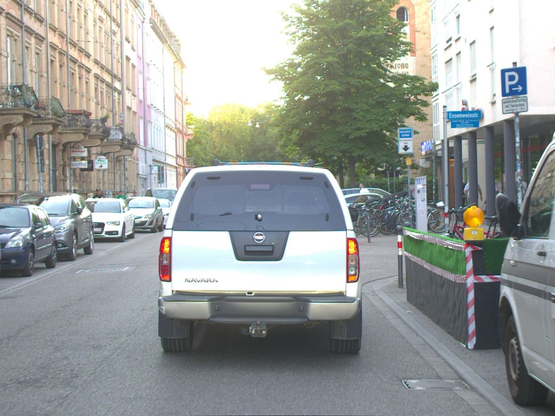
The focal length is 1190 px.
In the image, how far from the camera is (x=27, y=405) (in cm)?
857

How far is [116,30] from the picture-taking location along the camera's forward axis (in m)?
70.8

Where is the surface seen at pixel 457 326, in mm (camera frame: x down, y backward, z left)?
(1277, -12856, -1940)

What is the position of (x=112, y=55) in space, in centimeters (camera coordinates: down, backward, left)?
(-881, -6893, 957)

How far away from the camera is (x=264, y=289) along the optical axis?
9.89m

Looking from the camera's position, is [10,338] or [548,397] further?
[10,338]

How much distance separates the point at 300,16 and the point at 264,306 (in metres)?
45.7

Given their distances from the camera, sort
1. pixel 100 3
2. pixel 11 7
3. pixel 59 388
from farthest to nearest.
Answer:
1. pixel 100 3
2. pixel 11 7
3. pixel 59 388

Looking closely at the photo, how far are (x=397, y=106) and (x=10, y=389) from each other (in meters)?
44.8

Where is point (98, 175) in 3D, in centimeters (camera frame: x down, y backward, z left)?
(-168, -6157, 928)

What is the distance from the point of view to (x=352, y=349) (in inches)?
421

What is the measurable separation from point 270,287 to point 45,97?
1322 inches

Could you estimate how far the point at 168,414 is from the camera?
8.21 metres

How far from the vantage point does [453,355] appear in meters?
11.2

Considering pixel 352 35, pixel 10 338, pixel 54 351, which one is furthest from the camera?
pixel 352 35

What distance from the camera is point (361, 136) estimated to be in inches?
2076

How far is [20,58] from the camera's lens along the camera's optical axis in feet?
145

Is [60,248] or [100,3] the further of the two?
[100,3]

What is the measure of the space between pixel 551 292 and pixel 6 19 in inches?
1447

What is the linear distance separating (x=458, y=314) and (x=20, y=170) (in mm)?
32347

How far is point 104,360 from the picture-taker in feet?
35.5

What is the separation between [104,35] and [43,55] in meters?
17.5

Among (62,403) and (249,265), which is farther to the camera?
(249,265)
